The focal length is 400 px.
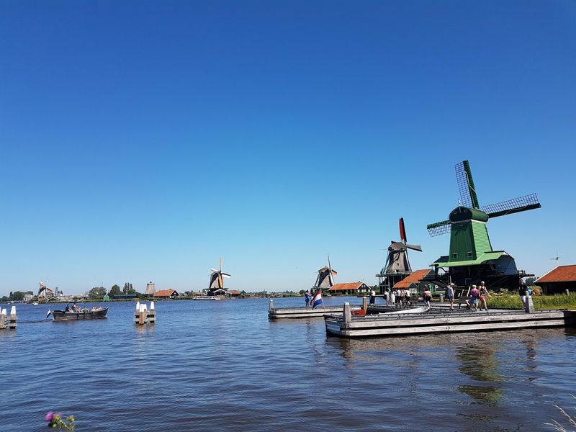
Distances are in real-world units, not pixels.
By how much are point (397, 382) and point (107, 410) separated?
9441 millimetres

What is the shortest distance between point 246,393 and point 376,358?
7.28 metres

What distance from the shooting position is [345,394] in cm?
1277

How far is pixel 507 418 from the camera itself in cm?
1005

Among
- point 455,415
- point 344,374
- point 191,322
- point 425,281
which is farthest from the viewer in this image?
point 425,281

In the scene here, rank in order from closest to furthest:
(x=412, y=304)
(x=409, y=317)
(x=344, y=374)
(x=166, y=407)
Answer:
1. (x=166, y=407)
2. (x=344, y=374)
3. (x=409, y=317)
4. (x=412, y=304)

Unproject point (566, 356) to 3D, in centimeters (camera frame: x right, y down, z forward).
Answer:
(1204, 609, 1742)

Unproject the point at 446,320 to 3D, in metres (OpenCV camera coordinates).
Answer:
(10.00, 6.63, 25.47)

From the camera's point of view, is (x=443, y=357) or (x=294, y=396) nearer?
(x=294, y=396)

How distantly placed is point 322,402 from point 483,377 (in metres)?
6.20

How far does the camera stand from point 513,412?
413 inches

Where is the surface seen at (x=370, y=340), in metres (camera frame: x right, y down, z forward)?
(4.89, 7.37, 23.91)

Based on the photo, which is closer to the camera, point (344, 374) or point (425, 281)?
point (344, 374)

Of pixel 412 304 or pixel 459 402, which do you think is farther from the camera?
pixel 412 304

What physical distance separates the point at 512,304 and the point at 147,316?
37.1m

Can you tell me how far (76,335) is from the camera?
1436 inches

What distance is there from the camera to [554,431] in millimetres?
9086

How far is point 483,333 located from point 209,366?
57.1 ft

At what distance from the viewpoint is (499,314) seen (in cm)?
2627

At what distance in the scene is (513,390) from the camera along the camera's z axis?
12.4 meters

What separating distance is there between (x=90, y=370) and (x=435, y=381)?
15522 millimetres

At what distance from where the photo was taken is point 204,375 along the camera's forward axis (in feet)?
55.1

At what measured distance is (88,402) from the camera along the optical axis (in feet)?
43.5
